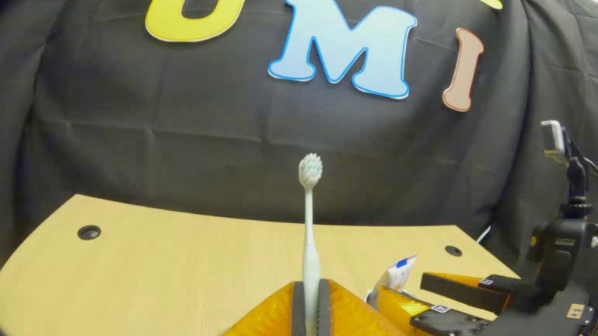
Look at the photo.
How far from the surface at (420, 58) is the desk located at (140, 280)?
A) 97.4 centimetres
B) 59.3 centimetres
A
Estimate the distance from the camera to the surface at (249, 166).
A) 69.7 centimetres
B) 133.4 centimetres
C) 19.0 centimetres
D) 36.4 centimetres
A
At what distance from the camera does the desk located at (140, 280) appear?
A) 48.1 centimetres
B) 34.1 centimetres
B
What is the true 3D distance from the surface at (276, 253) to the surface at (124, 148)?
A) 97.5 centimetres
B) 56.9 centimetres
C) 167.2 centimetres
B
